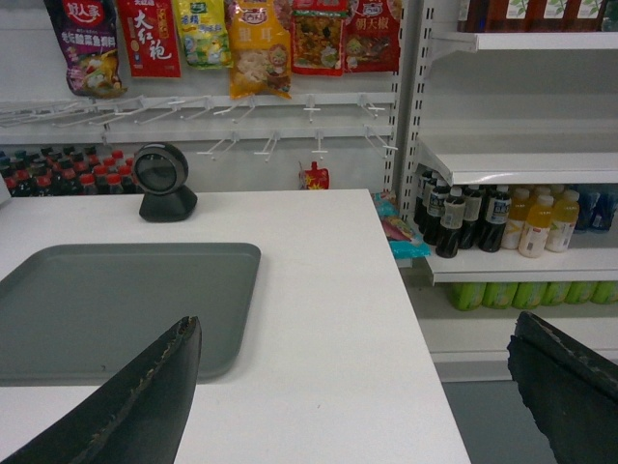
What's the depth of the surface at 122,388 in this frame? [m] Format: JSON
Answer:
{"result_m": 0.072}
What distance is the surface at 271,111 from the camera at? [m] Format: JSON
Answer:
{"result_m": 1.157}
Along the viewing direction, how far away is the surface at 67,370? [m] Format: JSON
Answer:
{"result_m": 0.406}
Is the surface at 431,113 nearer to the camera than the surface at 214,321, or the other way round? Format: JSON
Answer:
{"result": "surface at 214,321"}
Along the viewing direction, how far away is the surface at 127,407? [m] Format: JSON
Answer:
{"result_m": 0.068}
What distance is the surface at 424,130 from the camera at? [m] Format: JSON
Answer:
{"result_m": 1.214}
